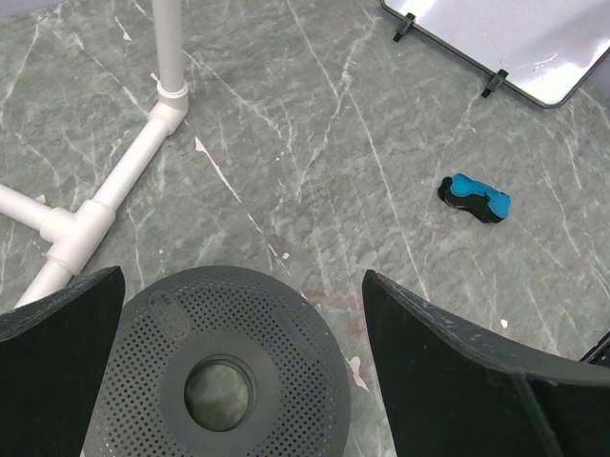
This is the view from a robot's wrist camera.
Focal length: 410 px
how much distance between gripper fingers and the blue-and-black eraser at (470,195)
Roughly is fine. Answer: Distance is 41 cm.
